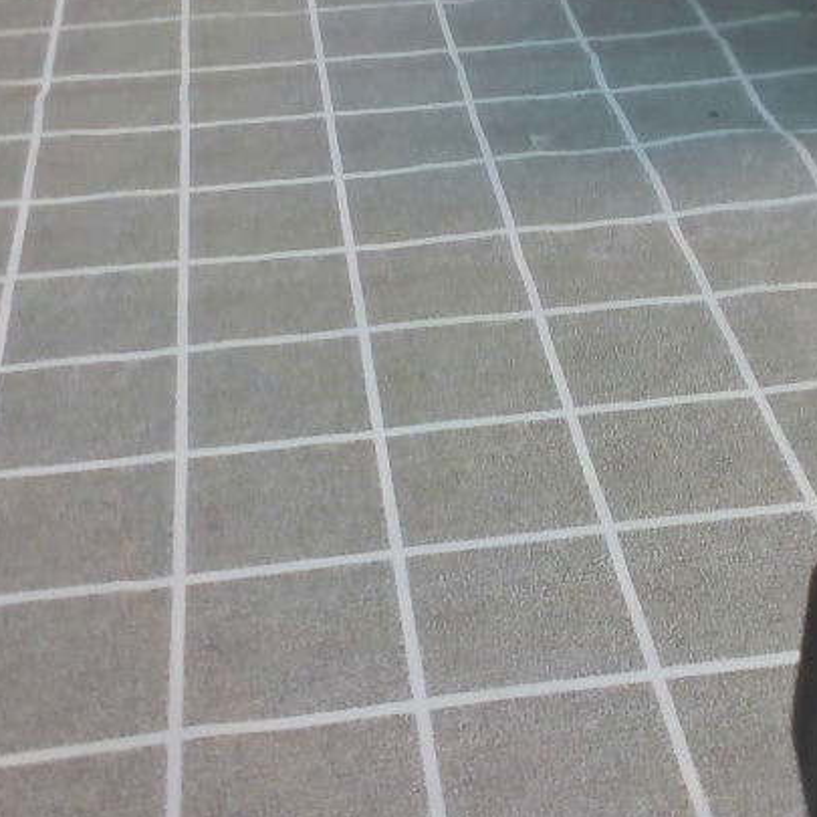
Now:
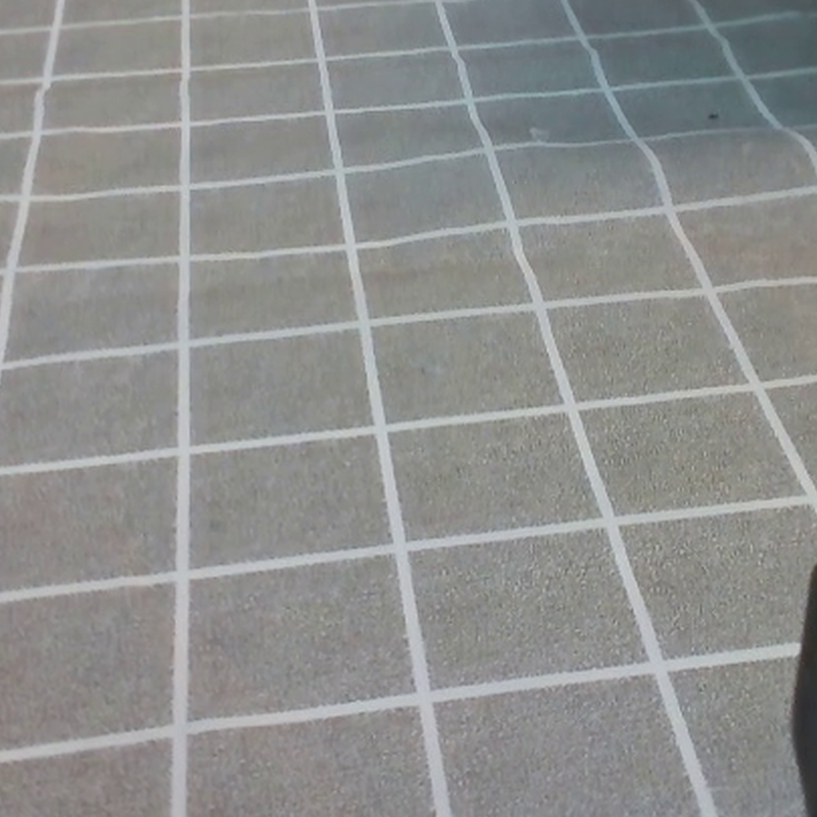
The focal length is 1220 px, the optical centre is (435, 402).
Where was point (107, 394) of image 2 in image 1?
[105, 398]
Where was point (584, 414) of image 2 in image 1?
[582, 419]
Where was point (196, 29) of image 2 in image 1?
[196, 30]
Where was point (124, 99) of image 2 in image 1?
[123, 101]
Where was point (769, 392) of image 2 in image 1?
[769, 397]
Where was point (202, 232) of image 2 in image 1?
[201, 236]
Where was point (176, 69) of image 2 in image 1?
[175, 71]
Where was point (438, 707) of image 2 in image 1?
[435, 713]
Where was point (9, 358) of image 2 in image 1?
[7, 361]
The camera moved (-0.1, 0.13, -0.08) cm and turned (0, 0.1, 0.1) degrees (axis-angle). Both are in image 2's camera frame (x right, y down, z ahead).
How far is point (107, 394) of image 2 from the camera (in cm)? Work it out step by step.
Same point in image 1: (105, 398)
Lens distortion: small
With the camera's turn undone = (105, 398) rotated by (0, -0.1, -0.1) degrees = (103, 399)
Parallax in y = 399 - 394 = 5 px, too small to triangulate
Estimated depth ~ 31.3 cm
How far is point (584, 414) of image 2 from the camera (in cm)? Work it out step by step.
Same point in image 1: (582, 419)
Lens distortion: small
With the camera's turn undone = (582, 419) rotated by (0, -0.1, -0.1) degrees = (580, 419)
Parallax in y = 419 - 414 = 5 px, too small to triangulate
Estimated depth ~ 30.5 cm
